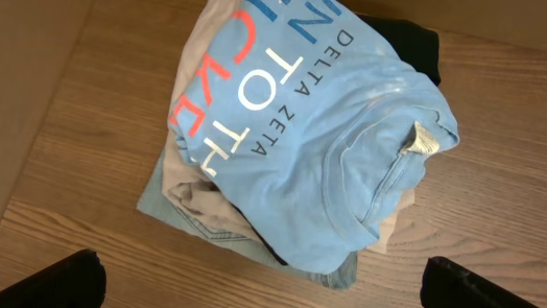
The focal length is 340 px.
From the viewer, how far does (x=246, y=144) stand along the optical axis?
1.051ft

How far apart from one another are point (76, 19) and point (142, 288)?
38.2 cm

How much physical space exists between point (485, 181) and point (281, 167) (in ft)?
0.864

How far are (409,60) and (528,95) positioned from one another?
20.7 centimetres

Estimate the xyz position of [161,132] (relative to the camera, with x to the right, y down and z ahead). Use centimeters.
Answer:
(-15.0, -2.9, 44.8)

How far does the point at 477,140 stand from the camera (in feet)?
1.377

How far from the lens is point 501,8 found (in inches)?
14.85

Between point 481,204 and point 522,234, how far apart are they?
5.3 centimetres

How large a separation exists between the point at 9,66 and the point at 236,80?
29.1 cm

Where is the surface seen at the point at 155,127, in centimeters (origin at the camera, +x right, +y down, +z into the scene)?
(-15.9, -3.5, 44.9)

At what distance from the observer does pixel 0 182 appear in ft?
1.379

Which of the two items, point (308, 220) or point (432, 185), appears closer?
point (308, 220)

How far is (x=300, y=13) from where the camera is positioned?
1.031ft

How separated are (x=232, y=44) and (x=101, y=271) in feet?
0.825

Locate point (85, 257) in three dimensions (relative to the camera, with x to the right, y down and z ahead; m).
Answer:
(-0.049, 0.027, 0.086)

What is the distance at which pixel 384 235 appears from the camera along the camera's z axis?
373 mm

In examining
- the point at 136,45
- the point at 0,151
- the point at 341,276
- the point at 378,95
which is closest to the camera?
the point at 378,95

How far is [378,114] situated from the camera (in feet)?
0.986

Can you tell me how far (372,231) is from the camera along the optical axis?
0.317 meters

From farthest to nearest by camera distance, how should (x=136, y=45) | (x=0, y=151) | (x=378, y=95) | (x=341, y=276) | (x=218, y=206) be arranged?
(x=136, y=45) > (x=0, y=151) > (x=341, y=276) > (x=218, y=206) > (x=378, y=95)

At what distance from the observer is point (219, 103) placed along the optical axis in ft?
1.034

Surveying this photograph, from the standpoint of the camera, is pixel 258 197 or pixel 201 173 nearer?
pixel 258 197

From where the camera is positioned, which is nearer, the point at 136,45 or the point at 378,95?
the point at 378,95
